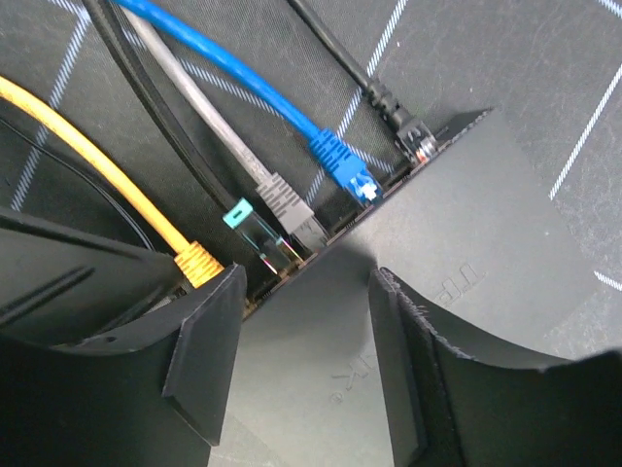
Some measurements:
**Question:** Compared with the switch seen at x=466, y=253, is the teal boot seen at x=255, y=234 further right or left in the photo?
**Answer:** left

**Question:** Is the straight-line separation between the black power plug seen at x=403, y=121 and the gripper's fingertips more than 5 cm? Answer yes or no.
**Answer:** yes

**Question:** To get to the black power plug seen at x=403, y=121, what vertical direction in the photo does the switch seen at x=466, y=253 need to move in?
**Answer:** up

**Question:** With respect to the picture, does the black power plug seen at x=403, y=121 head down or up to reach the teal boot seen at x=255, y=234?
**Answer:** down

